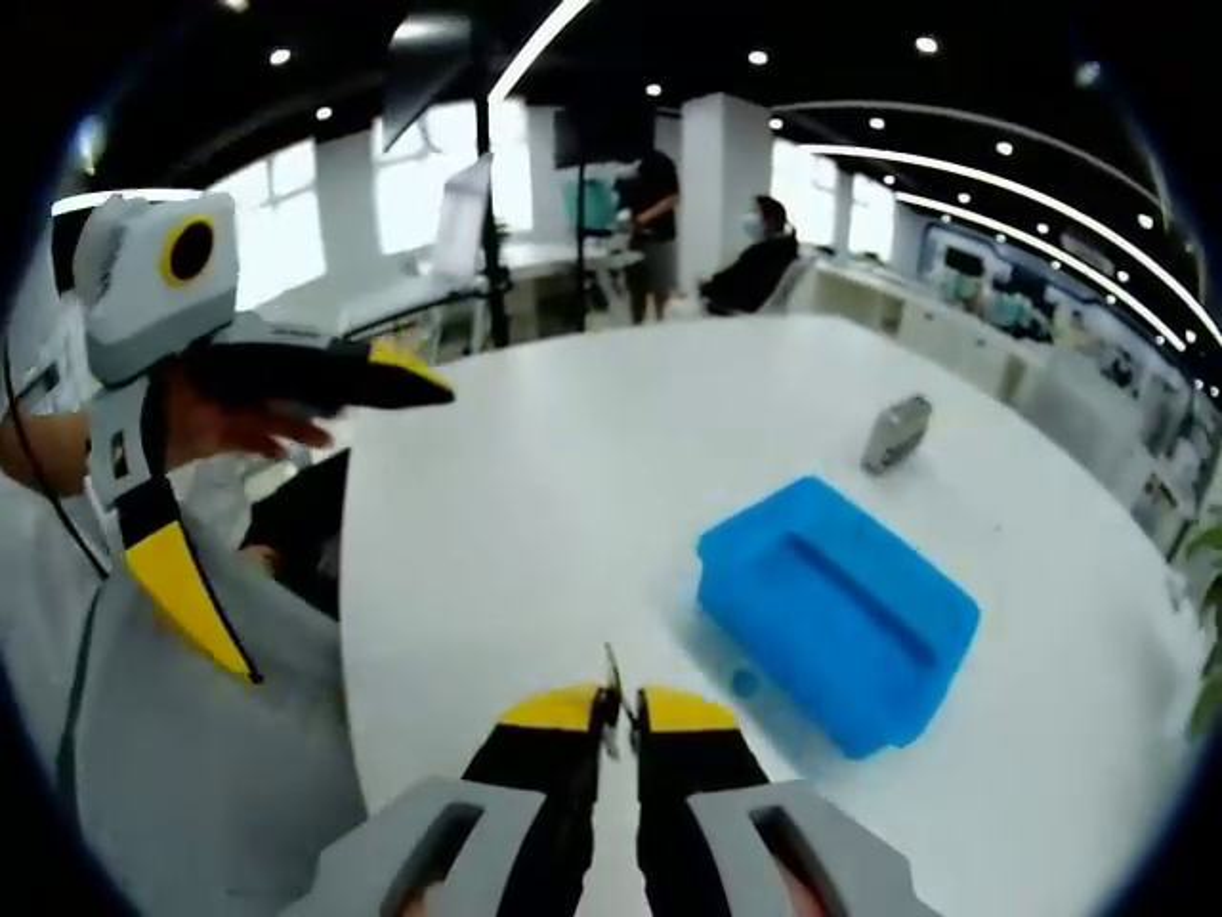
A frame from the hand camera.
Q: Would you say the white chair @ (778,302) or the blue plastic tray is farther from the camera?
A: the white chair
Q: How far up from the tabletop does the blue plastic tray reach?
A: 4.8 cm
